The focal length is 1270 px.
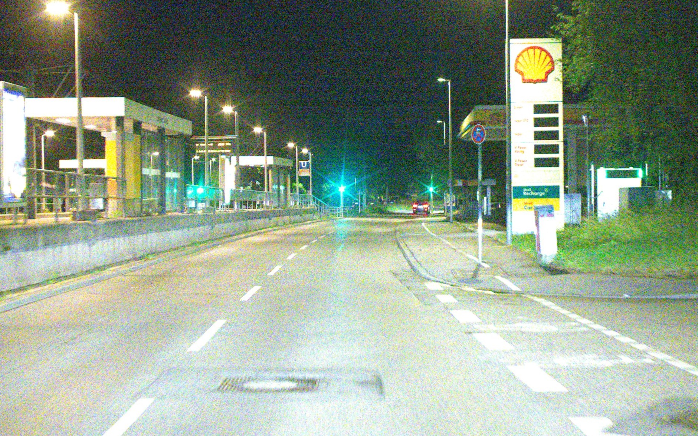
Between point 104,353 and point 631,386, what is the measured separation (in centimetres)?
495

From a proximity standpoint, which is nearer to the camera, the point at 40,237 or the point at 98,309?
the point at 98,309

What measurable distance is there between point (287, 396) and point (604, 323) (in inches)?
263

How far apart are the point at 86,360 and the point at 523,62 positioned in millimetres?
28583

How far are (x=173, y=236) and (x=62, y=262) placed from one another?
1213 centimetres

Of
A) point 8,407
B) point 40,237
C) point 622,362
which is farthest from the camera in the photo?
point 40,237

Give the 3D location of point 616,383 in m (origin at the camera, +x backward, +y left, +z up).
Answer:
(-10.35, -2.18, -1.34)

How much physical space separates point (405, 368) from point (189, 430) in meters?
3.43

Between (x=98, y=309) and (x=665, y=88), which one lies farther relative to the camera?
(x=665, y=88)

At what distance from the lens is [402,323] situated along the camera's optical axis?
15342mm

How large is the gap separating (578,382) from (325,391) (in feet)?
6.85

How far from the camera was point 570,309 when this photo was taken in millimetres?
17026

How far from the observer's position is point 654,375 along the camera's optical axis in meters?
10.7

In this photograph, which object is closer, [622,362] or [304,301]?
[622,362]

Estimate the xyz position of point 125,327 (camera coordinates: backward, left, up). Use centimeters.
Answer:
(-1417, 249, -122)

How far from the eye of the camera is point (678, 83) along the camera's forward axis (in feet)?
76.4

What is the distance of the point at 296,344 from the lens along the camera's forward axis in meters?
13.0

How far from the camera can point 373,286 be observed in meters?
21.3

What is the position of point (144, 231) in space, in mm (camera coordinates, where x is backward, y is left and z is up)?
(-29212, 4710, -304)

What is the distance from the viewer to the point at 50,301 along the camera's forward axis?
1754cm

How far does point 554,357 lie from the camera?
12.0 meters

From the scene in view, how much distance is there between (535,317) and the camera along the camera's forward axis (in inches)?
631

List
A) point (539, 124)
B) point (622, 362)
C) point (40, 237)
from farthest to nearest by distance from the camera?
1. point (539, 124)
2. point (40, 237)
3. point (622, 362)
